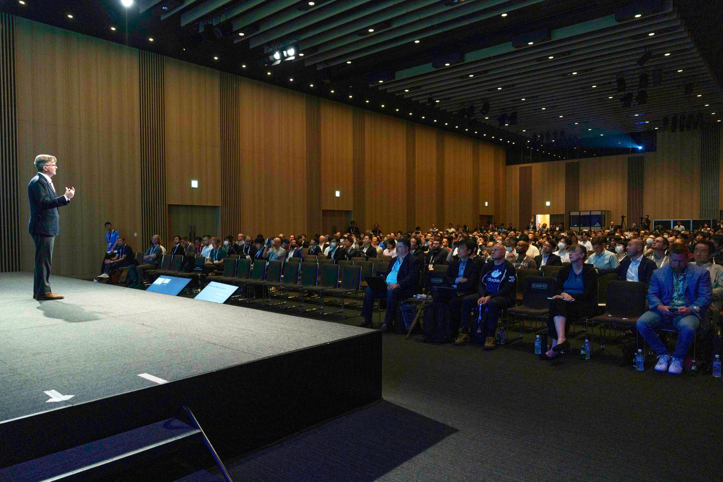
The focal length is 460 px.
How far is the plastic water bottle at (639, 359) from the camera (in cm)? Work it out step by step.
Edges: (639, 348), (639, 371)
Actual size: about 21.6 cm
Size in the image = 371 - 348 = 23 px
Distance from the camera = focal length * actual size / size in the image = 460 * 21.6 / 23 = 432.0 cm
